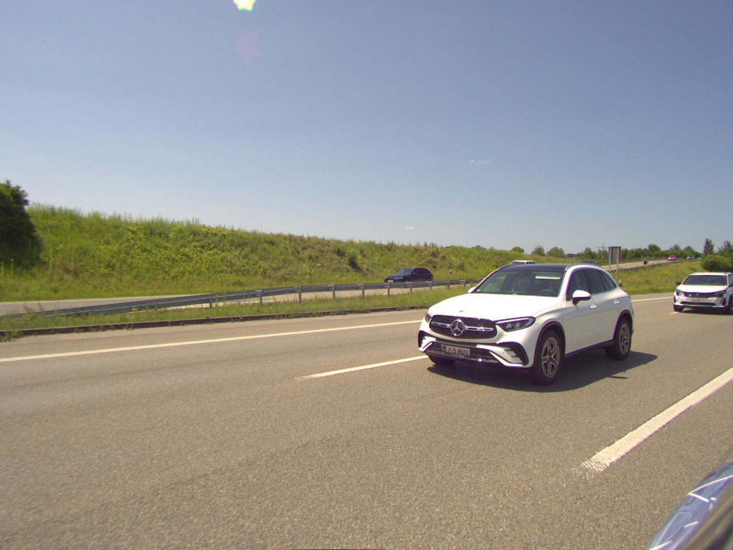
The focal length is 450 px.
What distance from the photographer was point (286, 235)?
38642 millimetres

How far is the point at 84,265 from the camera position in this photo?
2365 cm

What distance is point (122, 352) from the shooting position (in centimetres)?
785

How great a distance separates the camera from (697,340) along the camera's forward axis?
10732 millimetres

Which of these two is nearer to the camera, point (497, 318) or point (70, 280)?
point (497, 318)

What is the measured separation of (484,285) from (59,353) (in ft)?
24.8

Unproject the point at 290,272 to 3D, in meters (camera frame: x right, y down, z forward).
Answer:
(-5.69, -0.20, 33.59)

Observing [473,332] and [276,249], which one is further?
[276,249]

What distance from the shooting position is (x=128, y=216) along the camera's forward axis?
2947 centimetres

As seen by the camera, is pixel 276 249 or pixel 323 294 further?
pixel 276 249

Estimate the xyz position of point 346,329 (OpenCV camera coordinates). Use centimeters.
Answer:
(-53, 133, 1163)

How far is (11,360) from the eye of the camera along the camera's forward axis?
6.96 m

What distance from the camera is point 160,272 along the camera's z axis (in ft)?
86.7

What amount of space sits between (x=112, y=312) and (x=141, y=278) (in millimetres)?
12932

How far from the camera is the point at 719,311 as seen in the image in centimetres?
1949

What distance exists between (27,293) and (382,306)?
15964mm

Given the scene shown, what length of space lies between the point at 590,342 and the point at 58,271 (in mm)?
24537

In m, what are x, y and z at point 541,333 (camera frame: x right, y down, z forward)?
(2.29, 0.74, 6.15)

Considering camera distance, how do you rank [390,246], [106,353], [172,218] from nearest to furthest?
1. [106,353]
2. [172,218]
3. [390,246]

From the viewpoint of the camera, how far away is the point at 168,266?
27.3 meters

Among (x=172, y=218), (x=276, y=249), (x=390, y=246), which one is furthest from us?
(x=390, y=246)

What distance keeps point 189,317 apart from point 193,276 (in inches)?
646

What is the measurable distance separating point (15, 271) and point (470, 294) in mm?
23062
